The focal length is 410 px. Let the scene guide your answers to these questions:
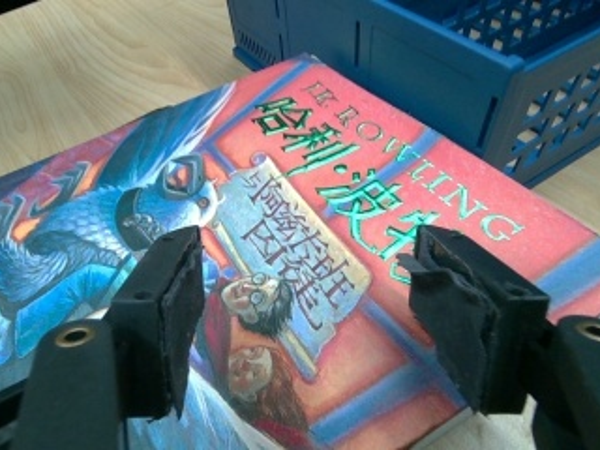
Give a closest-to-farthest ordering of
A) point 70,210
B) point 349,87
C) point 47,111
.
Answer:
point 70,210, point 349,87, point 47,111

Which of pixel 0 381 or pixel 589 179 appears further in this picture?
pixel 589 179

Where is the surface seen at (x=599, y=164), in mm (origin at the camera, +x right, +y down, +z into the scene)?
(170, -35, 243)

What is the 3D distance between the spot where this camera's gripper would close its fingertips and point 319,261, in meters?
0.01

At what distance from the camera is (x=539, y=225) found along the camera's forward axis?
10.6 centimetres

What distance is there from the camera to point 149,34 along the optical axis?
0.39 metres

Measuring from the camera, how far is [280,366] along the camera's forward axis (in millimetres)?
105

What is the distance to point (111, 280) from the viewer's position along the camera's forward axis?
0.368 ft

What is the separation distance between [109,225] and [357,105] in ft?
0.36

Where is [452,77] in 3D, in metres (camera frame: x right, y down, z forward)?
(0.063, -0.061, 0.173)

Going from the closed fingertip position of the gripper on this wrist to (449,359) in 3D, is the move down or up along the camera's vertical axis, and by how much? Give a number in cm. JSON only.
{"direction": "down", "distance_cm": 1.9}

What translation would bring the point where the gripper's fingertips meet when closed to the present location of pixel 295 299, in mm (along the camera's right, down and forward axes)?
(-3, 15, 4)

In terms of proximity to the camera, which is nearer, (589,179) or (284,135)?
(284,135)

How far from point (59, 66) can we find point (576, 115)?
0.41 m

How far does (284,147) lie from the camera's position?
0.16 m

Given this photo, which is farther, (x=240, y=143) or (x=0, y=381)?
(x=240, y=143)

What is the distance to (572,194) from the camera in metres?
0.23

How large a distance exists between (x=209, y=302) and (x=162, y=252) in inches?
1.53

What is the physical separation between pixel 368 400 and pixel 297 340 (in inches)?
0.91

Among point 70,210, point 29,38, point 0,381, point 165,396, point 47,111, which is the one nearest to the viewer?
point 165,396

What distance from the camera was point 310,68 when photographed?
19.6cm

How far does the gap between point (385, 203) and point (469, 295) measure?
0.05 m

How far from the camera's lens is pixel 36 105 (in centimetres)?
33.1

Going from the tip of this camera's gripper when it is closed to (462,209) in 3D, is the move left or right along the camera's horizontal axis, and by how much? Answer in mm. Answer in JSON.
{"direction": "right", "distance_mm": 44}

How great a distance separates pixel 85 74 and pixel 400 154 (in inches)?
13.00

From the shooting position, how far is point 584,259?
0.10m

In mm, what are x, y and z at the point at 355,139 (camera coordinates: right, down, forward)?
(21, -33, 160)
